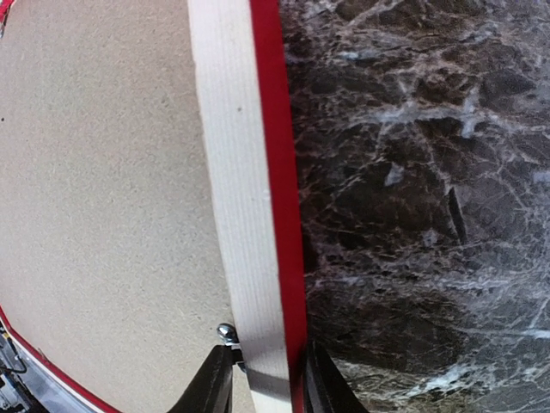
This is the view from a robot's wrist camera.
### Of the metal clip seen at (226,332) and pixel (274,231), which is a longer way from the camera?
The metal clip seen at (226,332).

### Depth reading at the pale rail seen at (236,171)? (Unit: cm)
7 cm.

